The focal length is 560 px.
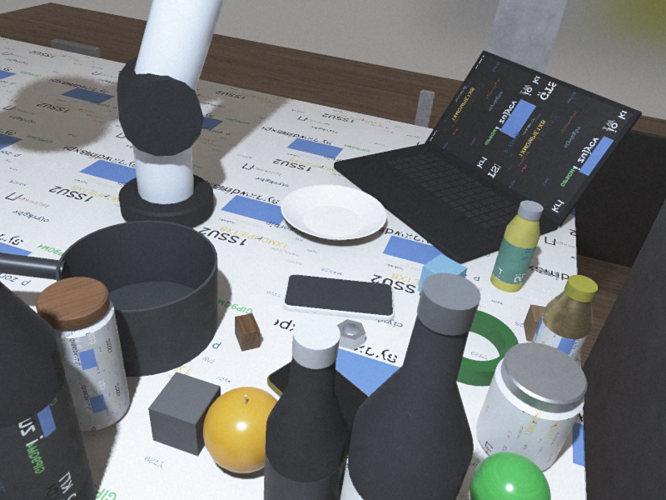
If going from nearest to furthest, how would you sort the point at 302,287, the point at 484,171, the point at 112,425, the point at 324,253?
1. the point at 112,425
2. the point at 302,287
3. the point at 324,253
4. the point at 484,171

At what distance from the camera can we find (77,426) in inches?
17.27

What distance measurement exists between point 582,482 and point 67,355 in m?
0.497

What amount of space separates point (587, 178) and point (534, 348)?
0.492m

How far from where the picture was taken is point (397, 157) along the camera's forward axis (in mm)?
1101

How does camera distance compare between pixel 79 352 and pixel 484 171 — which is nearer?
pixel 79 352

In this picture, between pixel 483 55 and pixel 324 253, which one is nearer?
pixel 324 253

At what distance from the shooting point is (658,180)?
7.735ft

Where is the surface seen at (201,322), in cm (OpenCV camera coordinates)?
(-14.6, 8.1, 61.6)

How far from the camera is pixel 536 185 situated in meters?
0.981

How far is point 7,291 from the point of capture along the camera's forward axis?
1.169ft

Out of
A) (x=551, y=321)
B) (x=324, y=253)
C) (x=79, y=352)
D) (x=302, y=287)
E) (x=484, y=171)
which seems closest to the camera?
(x=79, y=352)

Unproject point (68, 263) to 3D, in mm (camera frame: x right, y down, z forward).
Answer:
(-297, 15, 625)

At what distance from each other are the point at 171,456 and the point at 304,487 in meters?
0.190

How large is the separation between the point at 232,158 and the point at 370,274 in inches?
16.30

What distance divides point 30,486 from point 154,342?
0.194 m

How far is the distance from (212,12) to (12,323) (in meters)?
0.507

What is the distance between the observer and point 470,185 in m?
1.026

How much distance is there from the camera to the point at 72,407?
423 millimetres

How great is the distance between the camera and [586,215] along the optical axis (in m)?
2.539

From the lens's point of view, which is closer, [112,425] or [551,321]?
[112,425]

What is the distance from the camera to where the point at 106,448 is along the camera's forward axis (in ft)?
1.738

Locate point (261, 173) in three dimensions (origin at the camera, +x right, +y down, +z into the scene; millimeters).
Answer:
(-130, -139, 1017)
